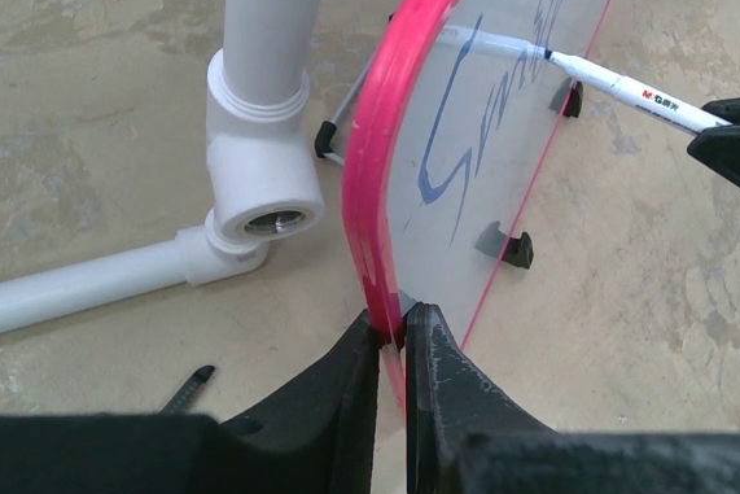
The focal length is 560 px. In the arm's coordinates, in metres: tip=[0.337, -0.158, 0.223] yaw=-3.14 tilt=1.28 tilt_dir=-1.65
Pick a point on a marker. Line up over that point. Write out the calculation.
Marker: pixel (627, 90)
Going straight down, the gripper lands at: (402, 315)
Gap right in the image ≈ 0.087 m
Gap up in the image ≈ 0.096 m
Image right, in the arm's axes = (cos(yaw), sin(yaw)) = (cos(-3.14), sin(-3.14)) = (-1.000, -0.002)
Image up, in the arm's axes = (-sin(yaw), cos(yaw)) = (0.002, -1.000)
Move = gap right · image right + gap up · image up = 0.087 · (-1.000, -0.002) + 0.096 · (0.002, -1.000) = (-0.087, -0.096) m
Target = tip + move = (0.337, -0.158) + (-0.087, -0.096) = (0.250, -0.254) m
Length of the move = √((-0.087)² + (-0.096)²) = 0.130 m
Lined up already (within 0.02 m)? 0.130 ≥ 0.02, so no
